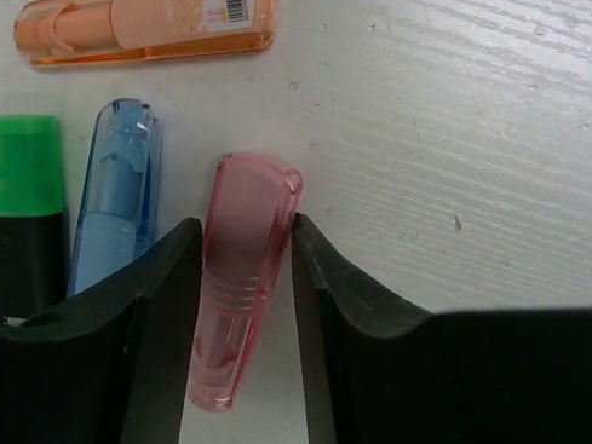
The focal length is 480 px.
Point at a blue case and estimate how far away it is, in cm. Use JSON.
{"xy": [116, 197], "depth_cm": 14.9}
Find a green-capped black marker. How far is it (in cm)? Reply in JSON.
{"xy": [22, 209], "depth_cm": 15.1}
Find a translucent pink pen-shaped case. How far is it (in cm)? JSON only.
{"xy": [237, 270], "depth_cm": 14.5}
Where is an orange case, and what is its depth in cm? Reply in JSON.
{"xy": [147, 18], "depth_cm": 14.1}
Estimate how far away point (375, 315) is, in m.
0.07
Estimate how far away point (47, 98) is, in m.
0.16
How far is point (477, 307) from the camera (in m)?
0.15
